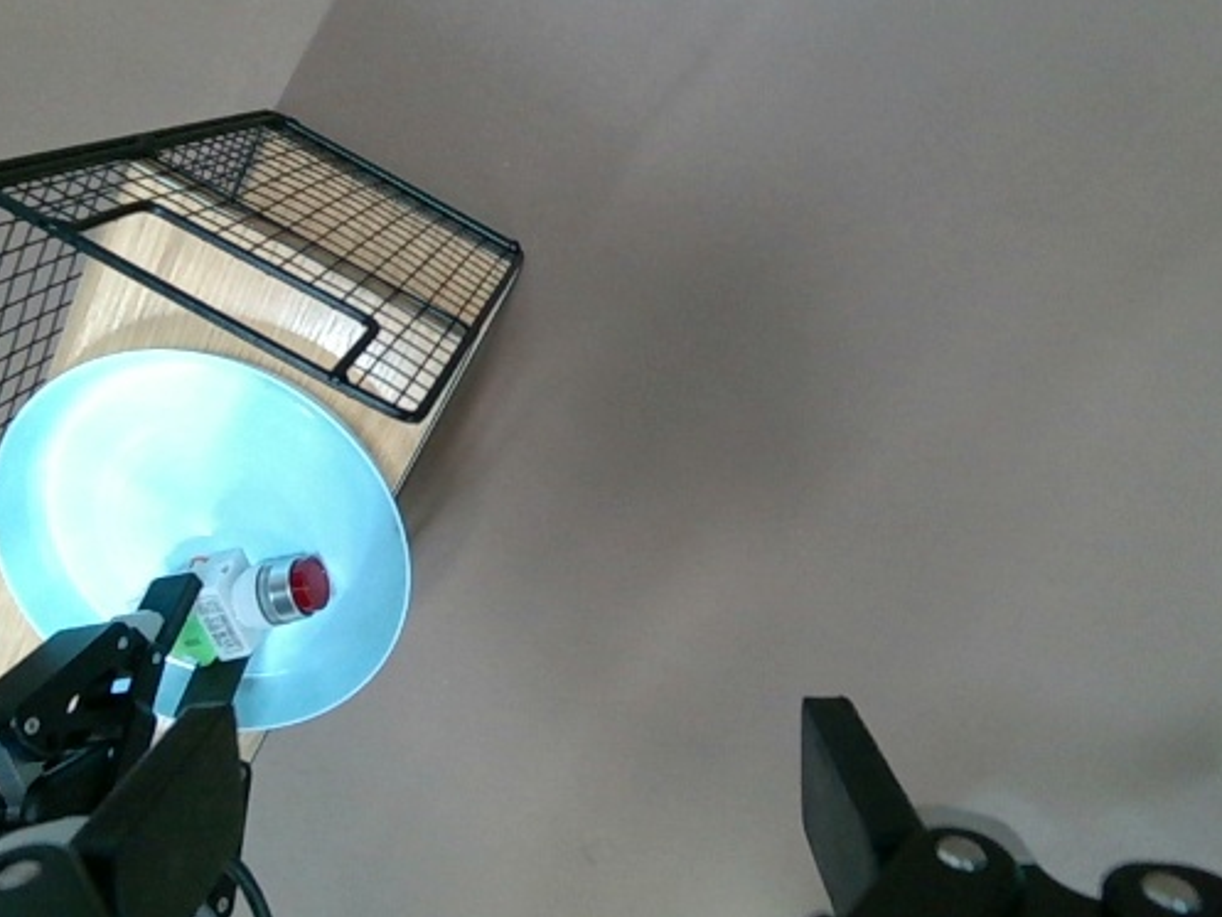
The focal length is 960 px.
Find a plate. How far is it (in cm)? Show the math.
Location: (161, 456)
Edge pixels: (5, 434), (401, 620)
Span in pixels = √((401 − 5)² + (620 − 434)²) = 438 px
Physical span ≈ 18.2 cm
Depth = focal length × physical span ÷ span in pixels = 960 × 18.2 ÷ 438 = 39.9 cm
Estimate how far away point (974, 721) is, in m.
0.62
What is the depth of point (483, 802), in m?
0.67
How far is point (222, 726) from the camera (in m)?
0.14
